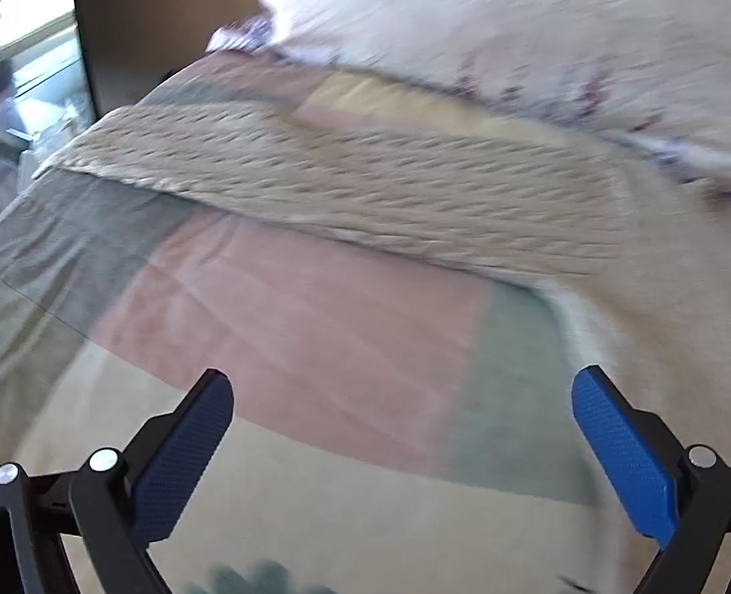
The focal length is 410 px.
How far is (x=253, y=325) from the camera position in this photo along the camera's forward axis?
186 mm

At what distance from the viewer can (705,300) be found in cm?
22.0

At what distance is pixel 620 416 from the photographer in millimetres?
81

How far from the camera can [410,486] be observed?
0.15 m

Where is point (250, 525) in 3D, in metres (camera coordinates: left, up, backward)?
(0.045, -0.088, -0.134)

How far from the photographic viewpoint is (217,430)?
0.10 metres

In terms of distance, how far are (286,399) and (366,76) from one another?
0.945 ft

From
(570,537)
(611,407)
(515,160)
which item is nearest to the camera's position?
(611,407)

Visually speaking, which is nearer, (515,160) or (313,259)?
(313,259)

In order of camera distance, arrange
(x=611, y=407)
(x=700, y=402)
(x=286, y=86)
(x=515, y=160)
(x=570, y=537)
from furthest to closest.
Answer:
(x=286, y=86) → (x=515, y=160) → (x=700, y=402) → (x=570, y=537) → (x=611, y=407)

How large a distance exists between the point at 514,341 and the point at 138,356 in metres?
0.18

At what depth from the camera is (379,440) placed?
6.28 inches

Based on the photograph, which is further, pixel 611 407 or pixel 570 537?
pixel 570 537

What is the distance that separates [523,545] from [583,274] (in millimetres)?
162

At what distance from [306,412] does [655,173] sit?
0.35 m

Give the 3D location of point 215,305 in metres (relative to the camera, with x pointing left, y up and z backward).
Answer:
(0.074, -0.005, -0.191)

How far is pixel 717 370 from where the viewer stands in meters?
0.18

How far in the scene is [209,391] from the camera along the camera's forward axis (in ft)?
0.34

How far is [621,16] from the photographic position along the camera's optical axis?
7.54 inches

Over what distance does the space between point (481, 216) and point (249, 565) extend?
0.23m

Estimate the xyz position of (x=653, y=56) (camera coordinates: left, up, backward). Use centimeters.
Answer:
(-21.1, 17.5, -20.5)

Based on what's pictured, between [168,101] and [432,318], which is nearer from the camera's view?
[432,318]

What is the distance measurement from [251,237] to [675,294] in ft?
0.91
